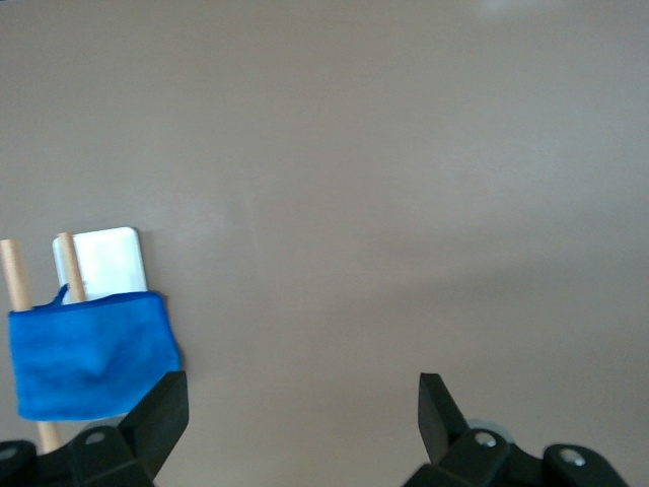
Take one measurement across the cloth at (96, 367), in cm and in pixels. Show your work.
Actual size ≈ 12.7 cm
Edges: (88, 301), (103, 417)
Size in pixels = √((103 - 88)² + (417 - 301)²) = 117 px
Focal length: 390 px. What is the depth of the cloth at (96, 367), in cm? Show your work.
Depth = focal length · actual size / size in pixels = 390 · 12.7 / 117 = 42.3 cm
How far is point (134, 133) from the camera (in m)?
0.520
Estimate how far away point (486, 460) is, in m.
0.096
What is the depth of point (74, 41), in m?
0.510
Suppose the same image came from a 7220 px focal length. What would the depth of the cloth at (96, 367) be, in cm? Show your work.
Depth = focal length · actual size / size in pixels = 7220 · 12.7 / 117 = 783.7 cm
